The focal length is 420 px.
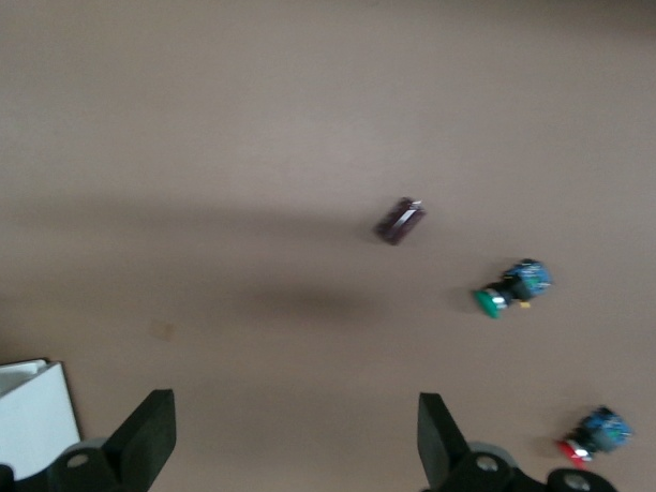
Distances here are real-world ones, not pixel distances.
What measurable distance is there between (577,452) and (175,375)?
507 mm

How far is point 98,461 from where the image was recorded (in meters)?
0.108

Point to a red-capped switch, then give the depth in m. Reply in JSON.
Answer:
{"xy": [593, 436], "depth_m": 0.498}

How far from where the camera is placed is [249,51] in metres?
0.457

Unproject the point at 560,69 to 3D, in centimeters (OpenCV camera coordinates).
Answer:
(25.5, -19.5, 45.5)

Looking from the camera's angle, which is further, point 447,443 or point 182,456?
point 182,456

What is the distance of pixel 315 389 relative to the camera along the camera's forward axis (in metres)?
0.518

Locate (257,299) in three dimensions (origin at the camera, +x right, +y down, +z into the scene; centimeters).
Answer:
(-8.5, 6.5, 50.1)

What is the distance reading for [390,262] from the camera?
0.491 metres

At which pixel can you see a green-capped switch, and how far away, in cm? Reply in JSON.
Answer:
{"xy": [512, 286], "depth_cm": 47.1}

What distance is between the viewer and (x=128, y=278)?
0.499 metres

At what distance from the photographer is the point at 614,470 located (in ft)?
1.739

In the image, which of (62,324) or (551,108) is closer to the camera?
(551,108)

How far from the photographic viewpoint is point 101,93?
1.532 feet

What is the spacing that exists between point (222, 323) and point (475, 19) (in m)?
0.450

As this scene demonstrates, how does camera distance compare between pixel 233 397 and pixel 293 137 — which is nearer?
pixel 293 137

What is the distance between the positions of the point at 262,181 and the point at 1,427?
36.7cm

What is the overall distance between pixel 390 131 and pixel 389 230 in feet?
0.370

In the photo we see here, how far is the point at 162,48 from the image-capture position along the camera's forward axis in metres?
0.458
